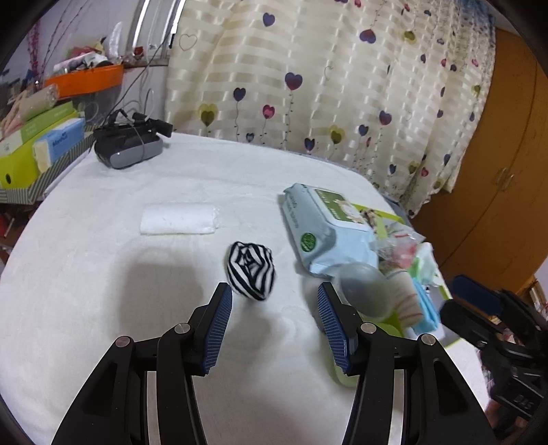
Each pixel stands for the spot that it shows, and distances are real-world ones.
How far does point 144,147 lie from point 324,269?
373 mm

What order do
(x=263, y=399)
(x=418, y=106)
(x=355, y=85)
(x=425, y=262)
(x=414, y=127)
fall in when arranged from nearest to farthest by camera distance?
(x=263, y=399) < (x=425, y=262) < (x=355, y=85) < (x=418, y=106) < (x=414, y=127)

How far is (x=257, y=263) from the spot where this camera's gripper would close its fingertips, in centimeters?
8.5

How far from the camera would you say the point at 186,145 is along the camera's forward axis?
0.42m

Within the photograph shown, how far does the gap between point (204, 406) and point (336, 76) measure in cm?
82.1

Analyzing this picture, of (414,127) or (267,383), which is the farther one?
(414,127)

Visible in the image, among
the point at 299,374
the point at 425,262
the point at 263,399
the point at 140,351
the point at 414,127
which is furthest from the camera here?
the point at 414,127

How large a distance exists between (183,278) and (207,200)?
13.9cm

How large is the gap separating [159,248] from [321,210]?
0.20 m

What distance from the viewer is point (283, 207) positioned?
329 millimetres

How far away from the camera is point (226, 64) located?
45.3 cm

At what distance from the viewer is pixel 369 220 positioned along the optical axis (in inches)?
12.65

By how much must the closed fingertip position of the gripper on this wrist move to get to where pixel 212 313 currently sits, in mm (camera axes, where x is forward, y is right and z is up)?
(-43, -27, -2)

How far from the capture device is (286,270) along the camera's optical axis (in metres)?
0.25

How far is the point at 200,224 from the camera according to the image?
24.5cm

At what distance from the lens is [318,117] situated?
624 millimetres

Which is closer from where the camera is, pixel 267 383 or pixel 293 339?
pixel 267 383

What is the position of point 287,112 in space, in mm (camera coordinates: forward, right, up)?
(649, 50, 419)

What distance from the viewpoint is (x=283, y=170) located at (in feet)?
1.46

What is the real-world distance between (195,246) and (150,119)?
318 millimetres

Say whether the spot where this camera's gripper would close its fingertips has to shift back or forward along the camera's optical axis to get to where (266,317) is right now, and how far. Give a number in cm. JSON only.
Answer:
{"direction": "forward", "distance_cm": 6.9}

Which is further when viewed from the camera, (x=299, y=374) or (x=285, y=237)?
(x=285, y=237)

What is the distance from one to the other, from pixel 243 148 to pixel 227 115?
0.19 metres

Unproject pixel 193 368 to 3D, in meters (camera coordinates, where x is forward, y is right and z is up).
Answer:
(0.062, -0.029, -0.050)

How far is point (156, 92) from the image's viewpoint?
20.27 inches

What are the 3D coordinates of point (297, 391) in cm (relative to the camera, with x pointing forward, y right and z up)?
(14.9, 2.1, -14.2)

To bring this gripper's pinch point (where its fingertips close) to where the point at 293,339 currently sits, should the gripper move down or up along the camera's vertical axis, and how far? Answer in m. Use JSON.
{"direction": "down", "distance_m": 0.070}
